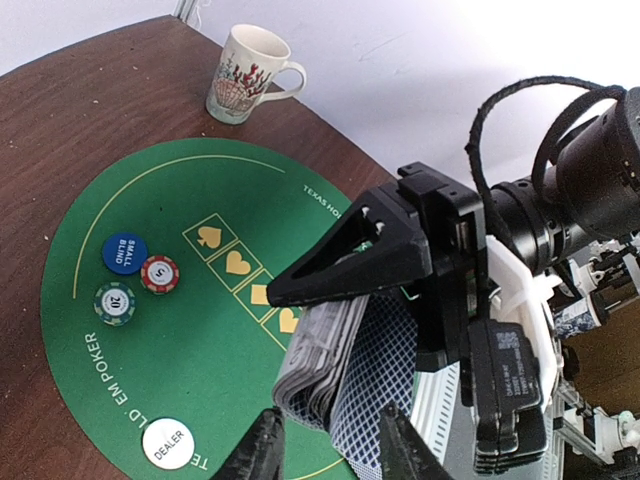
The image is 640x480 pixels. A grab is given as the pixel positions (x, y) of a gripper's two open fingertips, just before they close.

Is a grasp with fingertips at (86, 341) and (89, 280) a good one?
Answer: No

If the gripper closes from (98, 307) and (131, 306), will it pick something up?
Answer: No

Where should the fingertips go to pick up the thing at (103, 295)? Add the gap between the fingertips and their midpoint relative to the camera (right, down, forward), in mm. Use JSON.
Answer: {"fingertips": [[85, 307], [144, 305]], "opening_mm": 61, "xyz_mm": [-205, 54, 274]}

